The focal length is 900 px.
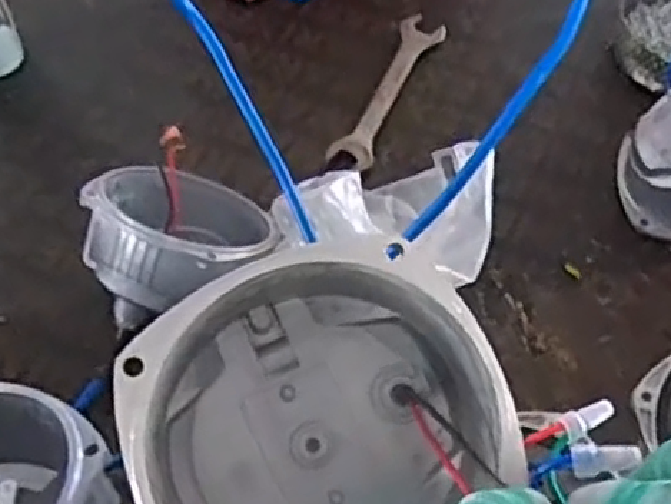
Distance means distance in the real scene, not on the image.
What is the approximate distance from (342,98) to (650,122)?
0.941ft

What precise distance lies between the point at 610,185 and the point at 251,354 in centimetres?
51.0

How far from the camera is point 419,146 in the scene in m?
0.824

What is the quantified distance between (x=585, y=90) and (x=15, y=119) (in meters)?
0.559

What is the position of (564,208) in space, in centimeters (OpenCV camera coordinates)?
(20.4, -3.9, 78.7)

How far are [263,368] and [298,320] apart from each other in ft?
0.083

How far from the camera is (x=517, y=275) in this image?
748 mm

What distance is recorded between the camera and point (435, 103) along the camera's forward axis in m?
0.863

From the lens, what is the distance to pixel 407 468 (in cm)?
37.7

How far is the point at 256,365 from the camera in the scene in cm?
38.2

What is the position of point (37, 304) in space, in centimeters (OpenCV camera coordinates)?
(-23.4, 4.2, 73.7)

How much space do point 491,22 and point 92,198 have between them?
1.569 feet

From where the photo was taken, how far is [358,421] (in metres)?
0.380

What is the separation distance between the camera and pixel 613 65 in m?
0.907

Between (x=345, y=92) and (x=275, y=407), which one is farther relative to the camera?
(x=345, y=92)

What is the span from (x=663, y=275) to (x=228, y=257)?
37.1 cm

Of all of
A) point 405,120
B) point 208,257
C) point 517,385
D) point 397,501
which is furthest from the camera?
point 405,120

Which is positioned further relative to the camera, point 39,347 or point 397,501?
point 39,347

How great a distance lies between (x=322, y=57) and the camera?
35.60 inches

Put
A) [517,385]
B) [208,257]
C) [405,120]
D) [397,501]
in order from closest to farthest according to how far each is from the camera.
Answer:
[397,501] < [208,257] < [517,385] < [405,120]

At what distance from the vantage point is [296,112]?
861mm

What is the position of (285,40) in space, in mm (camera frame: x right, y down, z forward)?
(-49, -212, 918)

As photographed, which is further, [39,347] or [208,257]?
[39,347]
